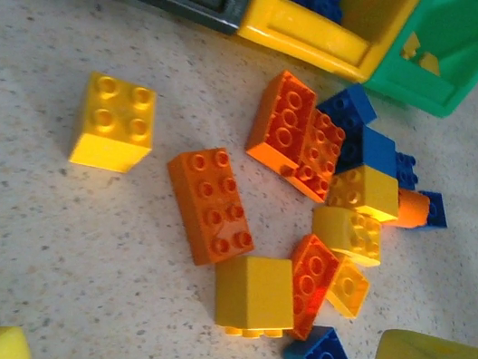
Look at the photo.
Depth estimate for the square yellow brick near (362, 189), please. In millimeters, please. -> About 249 mm.
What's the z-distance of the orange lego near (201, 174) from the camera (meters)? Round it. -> It's about 0.20 m away.
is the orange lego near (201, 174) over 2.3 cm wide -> Yes
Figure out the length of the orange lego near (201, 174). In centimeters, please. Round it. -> It comes to about 6 cm.
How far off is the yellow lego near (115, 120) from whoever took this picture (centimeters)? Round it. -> Somewhere near 16 cm.
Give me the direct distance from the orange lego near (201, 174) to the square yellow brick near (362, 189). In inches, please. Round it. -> That's roughly 5 in.
